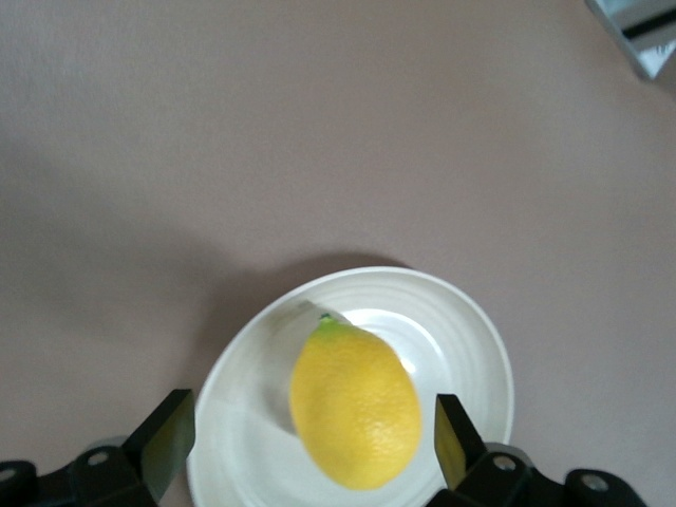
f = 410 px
Operator: Looking at this photo, is the lemon at (355,408) or the plate at (464,316) farther from where the picture was taken? Answer in a sentence.
Robot: Measured from the camera, the farther of the lemon at (355,408) and the plate at (464,316) is the plate.
Operator: what is distance of the surface at (157,373) to the camera
Answer in a sentence.
Robot: The distance from the camera to the surface at (157,373) is 21.9 cm.
Operator: Depth estimate for the surface at (381,458), please. Answer in a sentence.
Robot: The picture puts the surface at (381,458) at a depth of 17.3 cm.
Operator: What's the camera depth reading for the surface at (634,357)? Answer in a sentence.
Robot: The distance between the lens and the surface at (634,357) is 32.5 cm.
Operator: What is the direct line distance between the lemon at (355,408) and the plate at (464,316)? Answer in a sentence.
Robot: The distance from the lemon at (355,408) to the plate at (464,316) is 10.6 cm.
Operator: In terms of distance from the camera, by what margin does the surface at (374,394) exceed the surface at (72,465)? Answer in a sentence.
Robot: The distance from the camera to the surface at (374,394) exceeds that to the surface at (72,465) by 7.5 cm.
Operator: What's the camera depth reading for the surface at (512,154)? Answer in a sentence.
Robot: Seen from the camera, the surface at (512,154) lies at a depth of 27.5 cm.
